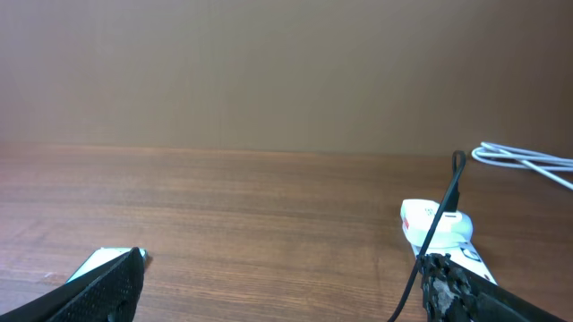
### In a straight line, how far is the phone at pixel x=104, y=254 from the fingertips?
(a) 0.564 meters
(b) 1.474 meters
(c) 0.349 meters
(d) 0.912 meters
c

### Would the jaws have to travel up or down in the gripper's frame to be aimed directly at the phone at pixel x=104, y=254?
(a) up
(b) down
b

